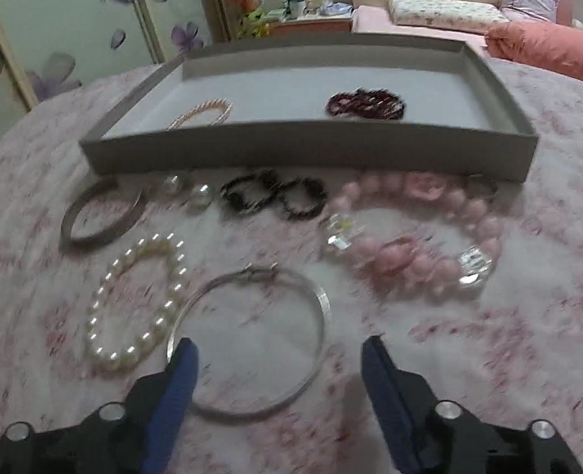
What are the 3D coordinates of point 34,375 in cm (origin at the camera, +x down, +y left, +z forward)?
(7.2, 13.8, 13.5)

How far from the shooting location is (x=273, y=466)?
103 mm

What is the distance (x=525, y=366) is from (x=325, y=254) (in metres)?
0.107

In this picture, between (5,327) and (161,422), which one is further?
(5,327)

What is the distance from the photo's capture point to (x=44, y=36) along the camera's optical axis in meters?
0.798

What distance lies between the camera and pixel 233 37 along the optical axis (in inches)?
80.06

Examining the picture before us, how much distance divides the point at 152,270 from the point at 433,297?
0.464 ft

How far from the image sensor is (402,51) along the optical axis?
1.029 feet

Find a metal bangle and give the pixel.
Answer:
(103, 221)

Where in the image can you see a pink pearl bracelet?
(200,113)

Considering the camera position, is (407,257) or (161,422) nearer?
(161,422)

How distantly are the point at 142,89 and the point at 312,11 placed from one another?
1.884m

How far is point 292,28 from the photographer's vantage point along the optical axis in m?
1.725

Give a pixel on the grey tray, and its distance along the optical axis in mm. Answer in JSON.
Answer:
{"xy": [310, 151], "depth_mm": 203}

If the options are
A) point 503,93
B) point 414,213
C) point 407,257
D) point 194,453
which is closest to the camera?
point 194,453

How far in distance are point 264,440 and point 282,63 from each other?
1.167 feet

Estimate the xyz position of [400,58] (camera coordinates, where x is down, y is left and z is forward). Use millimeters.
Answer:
(-189, -115, 315)

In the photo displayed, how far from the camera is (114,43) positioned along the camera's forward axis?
3.807 ft

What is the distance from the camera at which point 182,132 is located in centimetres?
20.7

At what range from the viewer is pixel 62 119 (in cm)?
39.8

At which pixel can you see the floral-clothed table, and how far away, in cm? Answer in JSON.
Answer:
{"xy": [562, 344], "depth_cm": 11.3}

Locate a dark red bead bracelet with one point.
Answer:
[366, 104]
